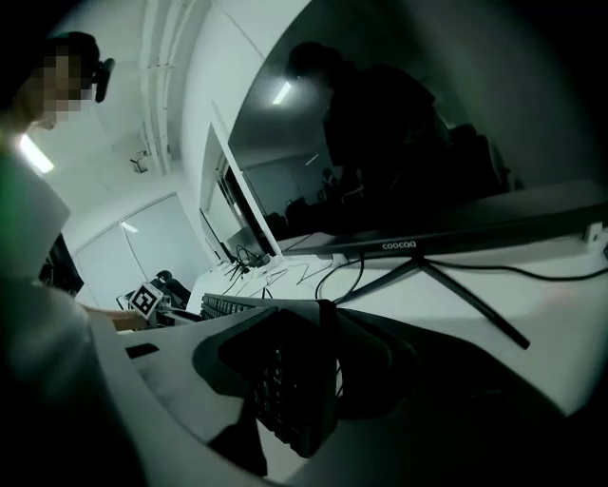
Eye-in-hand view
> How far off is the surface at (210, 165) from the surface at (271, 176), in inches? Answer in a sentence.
The surface at (210, 165) lies at a distance from the surface at (271, 176) of about 57.6 inches.
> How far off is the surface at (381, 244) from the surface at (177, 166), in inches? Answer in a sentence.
The surface at (381, 244) lies at a distance from the surface at (177, 166) of about 142.7 inches.
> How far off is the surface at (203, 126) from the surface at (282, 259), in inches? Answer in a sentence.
The surface at (203, 126) lies at a distance from the surface at (282, 259) of about 48.0 inches.
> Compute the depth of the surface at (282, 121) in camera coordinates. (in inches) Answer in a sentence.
The surface at (282, 121) is at a depth of 7.6 inches.
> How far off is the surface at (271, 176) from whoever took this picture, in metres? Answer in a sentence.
The surface at (271, 176) is at a depth of 0.280 metres.
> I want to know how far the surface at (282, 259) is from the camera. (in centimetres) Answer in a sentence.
Relative to the camera, the surface at (282, 259) sits at a depth of 76.9 centimetres.
